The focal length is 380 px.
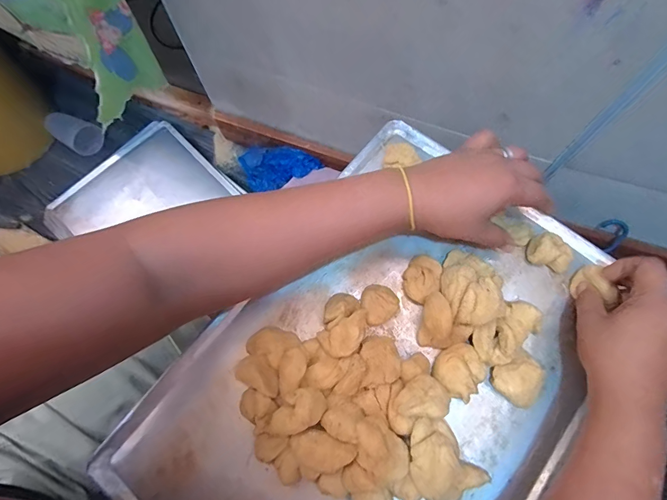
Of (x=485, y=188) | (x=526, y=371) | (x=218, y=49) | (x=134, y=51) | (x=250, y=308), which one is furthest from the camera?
(x=218, y=49)

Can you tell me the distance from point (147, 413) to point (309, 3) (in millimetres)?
527

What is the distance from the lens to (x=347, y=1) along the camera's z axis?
0.48 meters

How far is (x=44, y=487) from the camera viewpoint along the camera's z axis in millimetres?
355

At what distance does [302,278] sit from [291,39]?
0.42 m

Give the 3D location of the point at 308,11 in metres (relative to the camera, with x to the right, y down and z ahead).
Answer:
(-0.034, -0.330, 0.530)

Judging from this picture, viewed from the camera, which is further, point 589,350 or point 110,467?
point 110,467

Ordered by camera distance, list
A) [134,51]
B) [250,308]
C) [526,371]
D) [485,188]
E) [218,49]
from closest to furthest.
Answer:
1. [485,188]
2. [526,371]
3. [250,308]
4. [134,51]
5. [218,49]

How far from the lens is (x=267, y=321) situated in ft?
1.23

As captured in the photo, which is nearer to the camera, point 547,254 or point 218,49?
point 547,254

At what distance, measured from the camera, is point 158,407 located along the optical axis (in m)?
0.36

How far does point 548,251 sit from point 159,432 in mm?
395

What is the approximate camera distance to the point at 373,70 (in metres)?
0.58

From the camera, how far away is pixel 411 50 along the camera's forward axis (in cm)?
52.7

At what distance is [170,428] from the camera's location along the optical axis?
1.146ft

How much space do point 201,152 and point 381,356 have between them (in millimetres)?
812

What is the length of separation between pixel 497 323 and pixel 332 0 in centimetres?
44.5

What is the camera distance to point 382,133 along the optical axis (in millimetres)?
431

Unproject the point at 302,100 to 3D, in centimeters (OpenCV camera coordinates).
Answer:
(-5.7, -27.8, 70.9)

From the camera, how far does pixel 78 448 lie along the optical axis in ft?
1.25

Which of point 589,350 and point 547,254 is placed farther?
point 547,254

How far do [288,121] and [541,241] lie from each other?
1.840ft

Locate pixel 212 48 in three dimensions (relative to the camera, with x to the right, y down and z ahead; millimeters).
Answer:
(-210, -350, 673)
